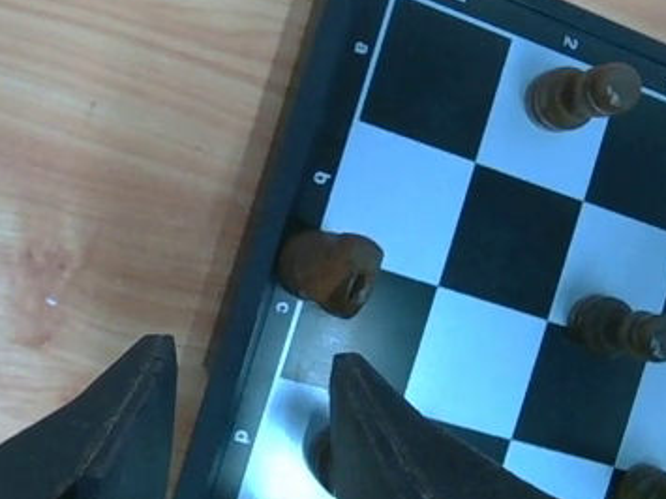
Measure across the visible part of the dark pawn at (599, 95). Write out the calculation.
True size ≈ 2.6 cm
Edge pixels: (527, 102), (641, 92)
Size in pixels = √((641 - 527)² + (102 - 92)²) = 114 px
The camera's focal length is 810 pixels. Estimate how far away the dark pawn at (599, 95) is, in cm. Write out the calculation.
Depth = focal length × true size / size in pixels = 810 × 2.6 / 114 = 18.5 cm
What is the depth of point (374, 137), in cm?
19.2
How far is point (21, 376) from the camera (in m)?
0.20
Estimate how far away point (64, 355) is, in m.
0.20
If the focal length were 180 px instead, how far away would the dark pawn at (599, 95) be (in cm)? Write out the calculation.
Depth = focal length × true size / size in pixels = 180 × 2.6 / 114 = 4.1 cm
